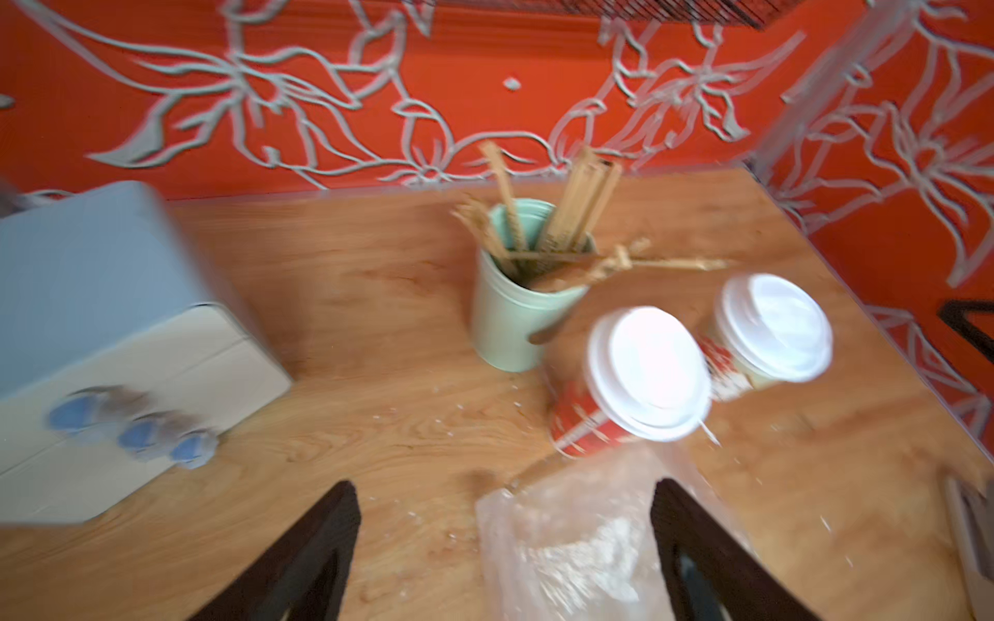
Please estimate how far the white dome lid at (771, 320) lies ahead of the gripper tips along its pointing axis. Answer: 17.1 cm along the approach axis.
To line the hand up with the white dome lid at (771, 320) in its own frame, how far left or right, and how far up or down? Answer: You'd move 20.7 cm to the right and 4.6 cm down.
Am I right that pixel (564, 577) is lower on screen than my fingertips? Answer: Yes.
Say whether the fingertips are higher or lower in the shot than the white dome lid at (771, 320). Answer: The fingertips are lower in the shot.
